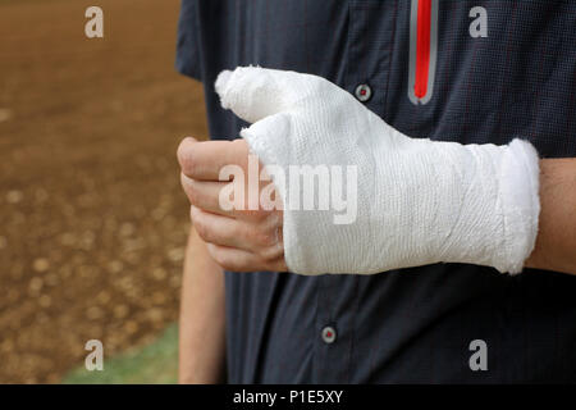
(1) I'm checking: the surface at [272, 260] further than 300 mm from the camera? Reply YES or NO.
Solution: YES
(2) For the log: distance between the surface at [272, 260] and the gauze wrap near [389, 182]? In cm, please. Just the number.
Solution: 9.3
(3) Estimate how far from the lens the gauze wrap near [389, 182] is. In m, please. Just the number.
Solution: 0.642
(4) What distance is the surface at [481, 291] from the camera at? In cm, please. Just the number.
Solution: 70.8
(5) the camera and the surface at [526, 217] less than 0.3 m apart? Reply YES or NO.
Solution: NO
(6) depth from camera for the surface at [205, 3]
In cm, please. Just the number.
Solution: 81.4
